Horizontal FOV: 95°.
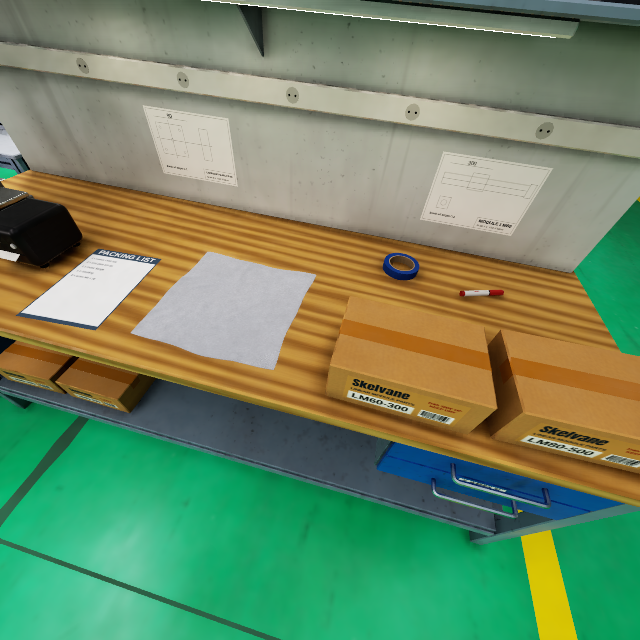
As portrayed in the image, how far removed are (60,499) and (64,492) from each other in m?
0.03

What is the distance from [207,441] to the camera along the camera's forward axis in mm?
1143

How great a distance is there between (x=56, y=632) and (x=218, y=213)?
4.866 feet

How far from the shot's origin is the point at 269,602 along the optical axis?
1.00 meters

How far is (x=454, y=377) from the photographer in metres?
0.54

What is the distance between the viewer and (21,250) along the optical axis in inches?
30.28

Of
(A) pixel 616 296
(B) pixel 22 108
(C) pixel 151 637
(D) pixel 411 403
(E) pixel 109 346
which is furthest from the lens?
(A) pixel 616 296

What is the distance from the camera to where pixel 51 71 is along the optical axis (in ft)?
2.98

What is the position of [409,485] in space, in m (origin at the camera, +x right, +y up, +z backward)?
(0.335, -0.619, -1.086)

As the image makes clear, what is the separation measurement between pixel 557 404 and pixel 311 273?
25.99 inches

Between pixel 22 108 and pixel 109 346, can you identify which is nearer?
pixel 109 346

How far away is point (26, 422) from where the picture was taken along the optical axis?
1350mm

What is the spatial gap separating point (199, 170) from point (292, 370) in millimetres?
850

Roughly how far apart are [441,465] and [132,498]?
47.99 inches

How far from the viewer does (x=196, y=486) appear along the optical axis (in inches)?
48.16

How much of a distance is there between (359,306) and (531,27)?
0.59 meters

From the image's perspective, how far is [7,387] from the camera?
1.24m

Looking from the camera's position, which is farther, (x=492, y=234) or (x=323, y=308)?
(x=492, y=234)

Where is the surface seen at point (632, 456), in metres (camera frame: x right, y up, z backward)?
(0.558, -0.244, -0.519)

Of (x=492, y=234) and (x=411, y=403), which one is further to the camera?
(x=492, y=234)

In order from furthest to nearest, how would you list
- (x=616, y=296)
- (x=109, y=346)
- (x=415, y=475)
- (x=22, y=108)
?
(x=616, y=296) > (x=22, y=108) > (x=415, y=475) > (x=109, y=346)

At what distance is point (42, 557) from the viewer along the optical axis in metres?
1.04

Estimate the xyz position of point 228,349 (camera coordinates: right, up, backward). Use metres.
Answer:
(-0.216, -0.070, -0.687)
